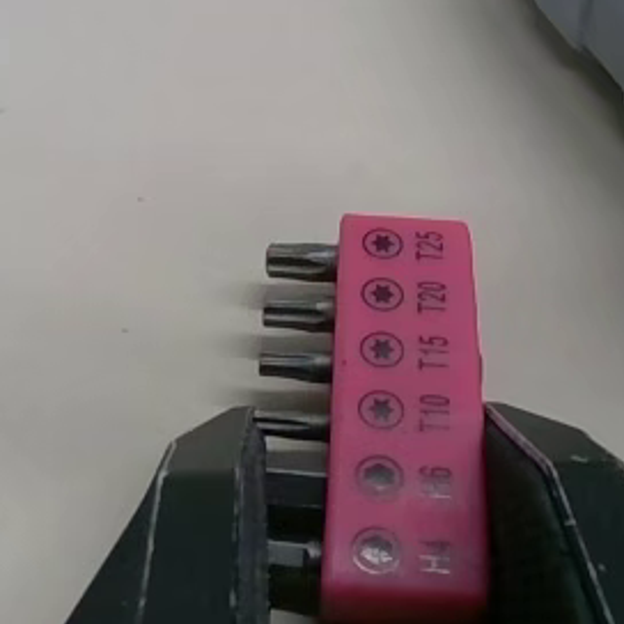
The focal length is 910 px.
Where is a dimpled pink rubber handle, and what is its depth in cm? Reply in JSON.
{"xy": [409, 503], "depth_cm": 8.7}
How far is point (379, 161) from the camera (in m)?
0.122
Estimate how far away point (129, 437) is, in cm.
9.9
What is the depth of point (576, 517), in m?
0.070
